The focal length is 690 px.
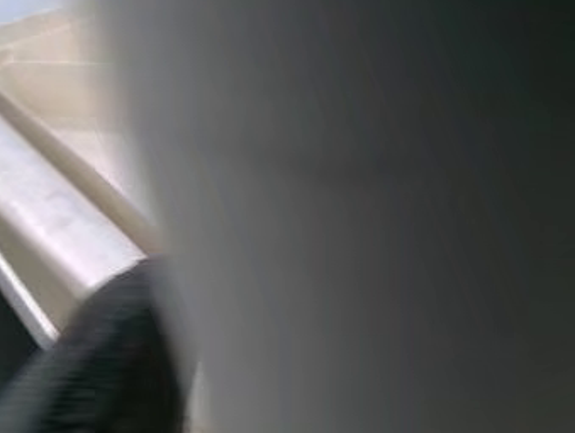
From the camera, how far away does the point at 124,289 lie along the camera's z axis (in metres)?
0.085

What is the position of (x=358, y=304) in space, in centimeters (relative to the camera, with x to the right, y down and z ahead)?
(0.7, 0.9, 6.8)

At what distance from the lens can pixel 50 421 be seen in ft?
0.207

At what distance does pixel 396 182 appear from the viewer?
0.060 m

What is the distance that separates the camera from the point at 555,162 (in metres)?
0.056

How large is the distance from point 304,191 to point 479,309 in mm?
19

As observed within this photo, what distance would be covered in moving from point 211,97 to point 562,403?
4.7 centimetres

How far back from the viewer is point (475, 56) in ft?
0.177

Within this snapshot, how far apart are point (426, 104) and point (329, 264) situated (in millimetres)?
19

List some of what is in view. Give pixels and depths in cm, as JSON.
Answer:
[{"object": "leg", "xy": [482, 216], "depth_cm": 5.9}]

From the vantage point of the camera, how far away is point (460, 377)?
0.068m

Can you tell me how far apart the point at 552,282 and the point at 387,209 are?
0.052 ft

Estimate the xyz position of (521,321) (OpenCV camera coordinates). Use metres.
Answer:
(0.021, 0.010, 0.062)

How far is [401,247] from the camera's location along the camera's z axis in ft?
0.205

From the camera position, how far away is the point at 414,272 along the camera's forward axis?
63mm
